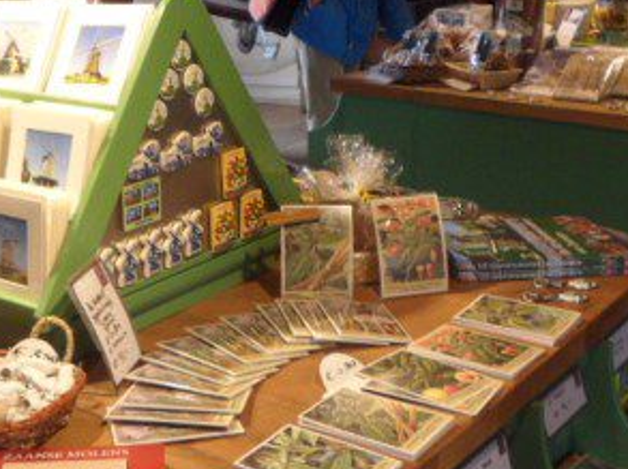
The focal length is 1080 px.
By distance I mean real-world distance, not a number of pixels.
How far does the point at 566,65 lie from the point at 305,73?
159cm

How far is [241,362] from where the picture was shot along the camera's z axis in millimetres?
1866

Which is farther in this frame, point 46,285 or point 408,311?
point 408,311

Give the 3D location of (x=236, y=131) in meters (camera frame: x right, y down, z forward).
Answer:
(-0.16, -0.21, 2.17)

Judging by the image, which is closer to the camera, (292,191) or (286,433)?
(286,433)

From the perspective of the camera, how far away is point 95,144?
6.17 ft

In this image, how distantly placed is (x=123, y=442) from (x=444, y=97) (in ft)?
8.93

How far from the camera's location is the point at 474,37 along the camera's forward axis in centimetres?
432

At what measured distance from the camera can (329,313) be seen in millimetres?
2068

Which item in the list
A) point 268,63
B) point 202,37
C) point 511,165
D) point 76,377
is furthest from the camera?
point 268,63

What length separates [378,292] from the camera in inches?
87.7

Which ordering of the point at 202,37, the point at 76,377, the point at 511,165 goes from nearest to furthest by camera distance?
the point at 76,377 < the point at 202,37 < the point at 511,165

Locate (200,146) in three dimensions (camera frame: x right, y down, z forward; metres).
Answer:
(-0.22, -0.17, 2.07)

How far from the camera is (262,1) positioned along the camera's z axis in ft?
16.2

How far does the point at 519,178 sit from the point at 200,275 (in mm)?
2118

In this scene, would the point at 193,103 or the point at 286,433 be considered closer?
the point at 286,433

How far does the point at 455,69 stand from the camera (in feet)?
13.8

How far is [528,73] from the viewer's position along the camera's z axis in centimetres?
413

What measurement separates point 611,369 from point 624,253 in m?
0.25

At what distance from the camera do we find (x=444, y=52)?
4392mm

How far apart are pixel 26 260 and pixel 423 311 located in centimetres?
77

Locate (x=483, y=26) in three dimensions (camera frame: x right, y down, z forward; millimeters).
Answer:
(680, -845, 4458)

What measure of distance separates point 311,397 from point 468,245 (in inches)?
28.3
